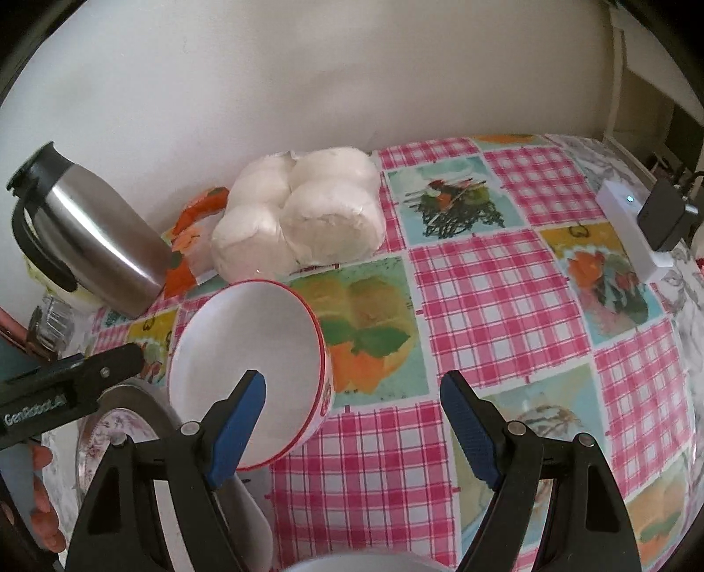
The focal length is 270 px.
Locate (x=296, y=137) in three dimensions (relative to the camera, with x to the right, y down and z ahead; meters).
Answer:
(-0.075, -0.226, 0.316)

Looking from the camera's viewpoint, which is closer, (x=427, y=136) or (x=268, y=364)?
(x=268, y=364)

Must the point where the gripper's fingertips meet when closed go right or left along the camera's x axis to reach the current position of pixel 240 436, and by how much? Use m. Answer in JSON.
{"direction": "left", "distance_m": 0.041}

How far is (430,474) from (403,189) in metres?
0.254

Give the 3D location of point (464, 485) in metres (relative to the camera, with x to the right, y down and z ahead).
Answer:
(0.069, 0.112, 0.126)

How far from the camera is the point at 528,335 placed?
157 millimetres

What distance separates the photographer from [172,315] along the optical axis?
259 millimetres

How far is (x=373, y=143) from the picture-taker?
331 millimetres

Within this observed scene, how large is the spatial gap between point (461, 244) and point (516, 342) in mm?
93

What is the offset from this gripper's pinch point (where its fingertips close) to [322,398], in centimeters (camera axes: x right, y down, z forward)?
(-1.4, 0.8, -1.0)

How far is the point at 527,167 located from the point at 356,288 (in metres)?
0.247

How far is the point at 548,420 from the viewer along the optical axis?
0.127 m

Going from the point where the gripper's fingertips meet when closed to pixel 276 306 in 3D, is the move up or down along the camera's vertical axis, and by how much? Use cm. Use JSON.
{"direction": "up", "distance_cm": 3.4}

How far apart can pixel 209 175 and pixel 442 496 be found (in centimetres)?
46.7

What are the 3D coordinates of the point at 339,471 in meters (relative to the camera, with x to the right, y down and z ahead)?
(-0.007, 0.109, 0.150)

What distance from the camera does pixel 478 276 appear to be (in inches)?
7.44

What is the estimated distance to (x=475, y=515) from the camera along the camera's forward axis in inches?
4.47

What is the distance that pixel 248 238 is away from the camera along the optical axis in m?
0.184

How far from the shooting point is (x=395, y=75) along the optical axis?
247 millimetres

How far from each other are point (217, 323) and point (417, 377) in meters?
0.140

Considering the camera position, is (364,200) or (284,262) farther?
(284,262)

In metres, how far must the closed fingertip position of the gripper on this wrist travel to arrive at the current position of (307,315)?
0.040

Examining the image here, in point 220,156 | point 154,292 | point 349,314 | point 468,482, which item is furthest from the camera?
point 220,156

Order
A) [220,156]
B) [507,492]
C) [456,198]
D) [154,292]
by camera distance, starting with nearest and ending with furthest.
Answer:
[507,492]
[456,198]
[154,292]
[220,156]

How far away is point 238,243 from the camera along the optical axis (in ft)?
0.610

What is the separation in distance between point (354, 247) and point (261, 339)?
0.098m

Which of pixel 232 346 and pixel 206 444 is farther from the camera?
pixel 232 346
